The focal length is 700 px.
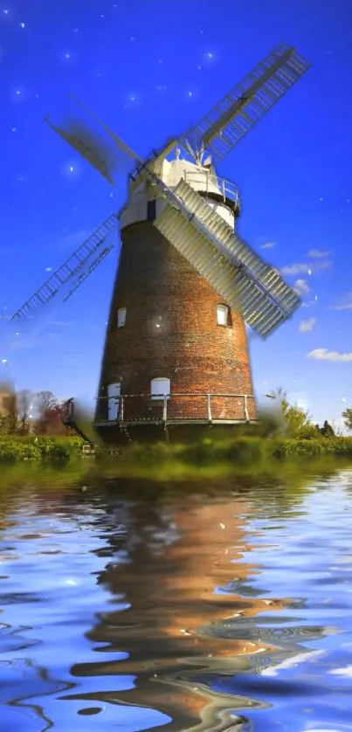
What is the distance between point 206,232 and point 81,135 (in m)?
7.19

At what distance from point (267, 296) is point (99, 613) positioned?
18.4 metres

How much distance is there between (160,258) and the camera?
24109mm

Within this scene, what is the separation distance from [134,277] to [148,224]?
1.95 metres

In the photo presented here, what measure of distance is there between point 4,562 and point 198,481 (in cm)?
1017

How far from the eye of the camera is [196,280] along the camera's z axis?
2378 cm

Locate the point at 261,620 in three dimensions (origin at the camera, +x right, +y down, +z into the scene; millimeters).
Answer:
(498, 1480, 4082)

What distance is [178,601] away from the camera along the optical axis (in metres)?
4.61

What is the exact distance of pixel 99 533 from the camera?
795 centimetres

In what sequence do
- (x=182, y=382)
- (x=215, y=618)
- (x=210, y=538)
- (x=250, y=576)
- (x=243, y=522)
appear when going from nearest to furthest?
(x=215, y=618)
(x=250, y=576)
(x=210, y=538)
(x=243, y=522)
(x=182, y=382)

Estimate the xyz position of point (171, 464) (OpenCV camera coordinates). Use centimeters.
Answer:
(-14, 310, 2216)

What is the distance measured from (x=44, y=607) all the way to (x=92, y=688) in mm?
1613

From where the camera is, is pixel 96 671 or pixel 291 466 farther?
pixel 291 466

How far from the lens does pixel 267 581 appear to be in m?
5.27

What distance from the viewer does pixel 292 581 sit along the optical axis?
5.29 meters

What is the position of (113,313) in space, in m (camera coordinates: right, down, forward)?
(-2.26, -1.92, 25.56)

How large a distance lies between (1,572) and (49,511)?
4.66 metres

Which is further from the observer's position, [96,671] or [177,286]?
[177,286]

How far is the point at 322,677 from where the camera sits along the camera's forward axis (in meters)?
3.06

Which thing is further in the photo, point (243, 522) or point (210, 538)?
point (243, 522)

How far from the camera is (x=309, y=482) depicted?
1571cm

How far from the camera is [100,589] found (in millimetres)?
5016

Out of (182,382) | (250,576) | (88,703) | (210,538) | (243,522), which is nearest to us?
(88,703)
